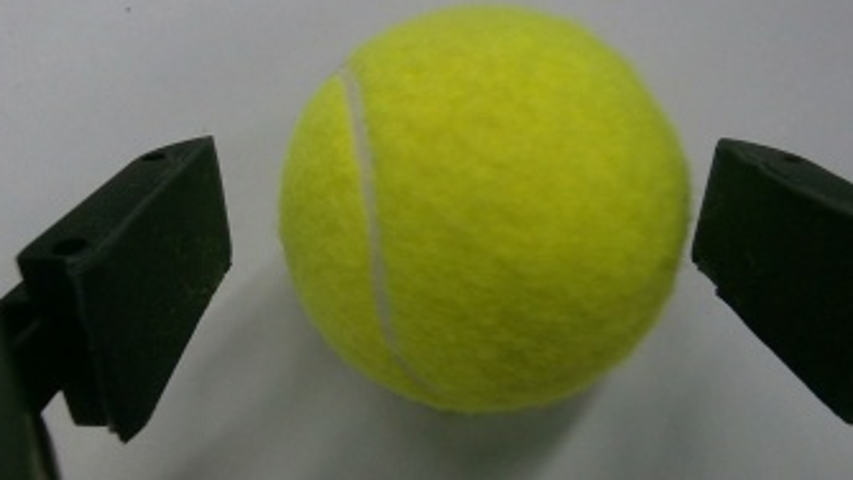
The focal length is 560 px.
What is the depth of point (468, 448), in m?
0.11
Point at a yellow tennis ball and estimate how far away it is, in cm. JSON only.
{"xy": [486, 208], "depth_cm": 6.7}
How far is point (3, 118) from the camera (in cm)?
13.4
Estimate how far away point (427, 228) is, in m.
0.07
